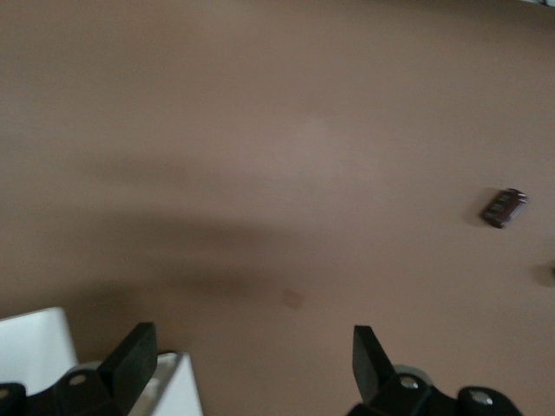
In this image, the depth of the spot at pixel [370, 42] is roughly 45.2 centimetres.
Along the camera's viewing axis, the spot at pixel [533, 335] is 48.9 centimetres out.
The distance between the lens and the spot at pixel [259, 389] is 47.5 centimetres.
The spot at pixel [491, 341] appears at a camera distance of 48.6 centimetres.
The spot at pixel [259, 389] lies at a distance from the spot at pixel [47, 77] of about 51.3 centimetres.
